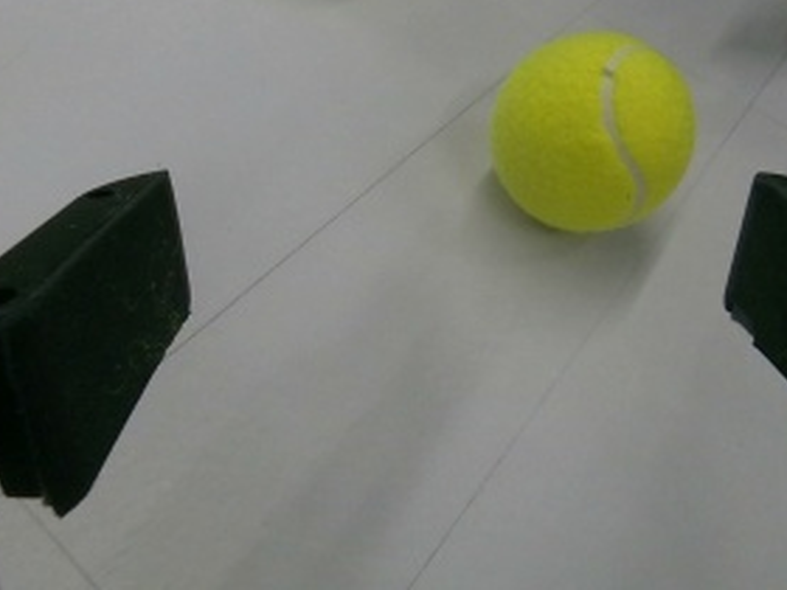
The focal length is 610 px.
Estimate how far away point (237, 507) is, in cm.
15.6
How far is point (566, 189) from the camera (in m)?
0.19
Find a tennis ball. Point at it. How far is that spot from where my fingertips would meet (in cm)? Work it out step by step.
Where the fingertips would meet: at (445, 226), depth ~ 10.8 cm
Tennis ball: at (594, 119), depth ~ 17.7 cm
Ahead = object depth - fingertip depth = 17.7 - 10.8 = 6.9 cm
Right of the fingertips ~ 4.6 cm
Down from the fingertips ~ -3.4 cm
Total distance = sqrt(ahead**2 + right**2 + down**2) = sqrt(6.9**2 + 4.6**2 + (-3.4)**2) = 9.0 cm
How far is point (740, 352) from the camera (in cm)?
20.8
